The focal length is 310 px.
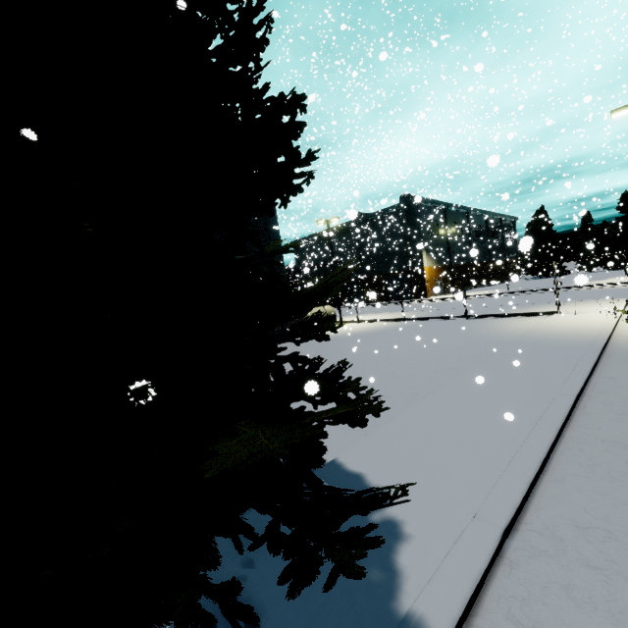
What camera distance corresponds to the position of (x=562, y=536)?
3.68 meters

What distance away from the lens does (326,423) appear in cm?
375

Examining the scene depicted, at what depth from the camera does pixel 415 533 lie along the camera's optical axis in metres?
3.84

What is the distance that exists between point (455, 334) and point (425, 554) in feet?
50.1

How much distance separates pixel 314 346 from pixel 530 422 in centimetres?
1412

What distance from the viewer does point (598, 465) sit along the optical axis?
190 inches

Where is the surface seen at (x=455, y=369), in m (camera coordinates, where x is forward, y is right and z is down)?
(10.80, 4.88, 1.91)

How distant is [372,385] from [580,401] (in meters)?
5.25

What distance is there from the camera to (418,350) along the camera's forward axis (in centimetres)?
1445

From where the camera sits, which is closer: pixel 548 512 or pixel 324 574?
pixel 324 574

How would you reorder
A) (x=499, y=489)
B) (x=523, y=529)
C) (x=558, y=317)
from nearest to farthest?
(x=523, y=529) → (x=499, y=489) → (x=558, y=317)

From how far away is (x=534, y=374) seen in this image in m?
8.79

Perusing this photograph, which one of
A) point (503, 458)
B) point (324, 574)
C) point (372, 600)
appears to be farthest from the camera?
point (503, 458)

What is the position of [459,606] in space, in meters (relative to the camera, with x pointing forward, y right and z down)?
(2.90, 1.34, 2.70)

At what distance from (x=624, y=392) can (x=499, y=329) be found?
10.1 metres

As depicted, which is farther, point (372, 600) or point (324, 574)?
point (324, 574)

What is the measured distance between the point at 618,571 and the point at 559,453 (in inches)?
92.3

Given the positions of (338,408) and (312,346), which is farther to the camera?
(312,346)

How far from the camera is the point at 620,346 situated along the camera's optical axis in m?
10.7

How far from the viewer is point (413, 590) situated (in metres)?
3.12

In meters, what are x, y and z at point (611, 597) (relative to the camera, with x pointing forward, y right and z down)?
(2.96, 2.81, 2.67)

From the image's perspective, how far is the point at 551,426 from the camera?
5820 millimetres

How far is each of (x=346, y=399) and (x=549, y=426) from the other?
14.2 ft
